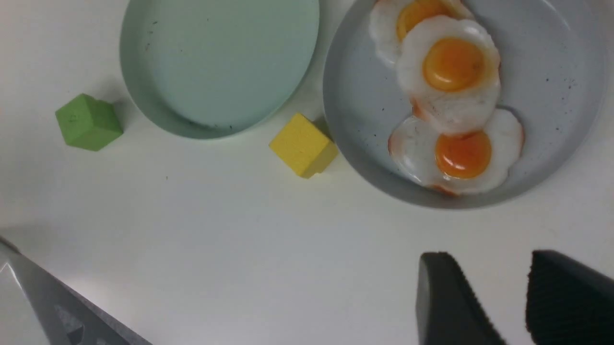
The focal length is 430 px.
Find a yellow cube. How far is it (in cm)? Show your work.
Pixel: (302, 144)
Edge pixels: (282, 129), (326, 167)
Size in pixels = sqrt((326 - 282)^2 + (167 - 129)^2) = 58 px
Real size: about 4.6 cm
Distance = focal length * real size / size in pixels = 430 * 4.6 / 58 = 34.1 cm
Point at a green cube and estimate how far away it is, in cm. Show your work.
Pixel: (88, 121)
Edge pixels: (64, 138), (113, 106)
Size in pixels = sqrt((113 - 64)^2 + (138 - 106)^2) = 59 px
Real size: about 5.0 cm
Distance = focal length * real size / size in pixels = 430 * 5.0 / 59 = 36.4 cm
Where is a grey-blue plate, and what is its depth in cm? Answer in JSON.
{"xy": [551, 72], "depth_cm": 30.1}
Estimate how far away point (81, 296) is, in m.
0.409
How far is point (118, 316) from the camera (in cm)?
39.0
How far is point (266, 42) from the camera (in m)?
0.369
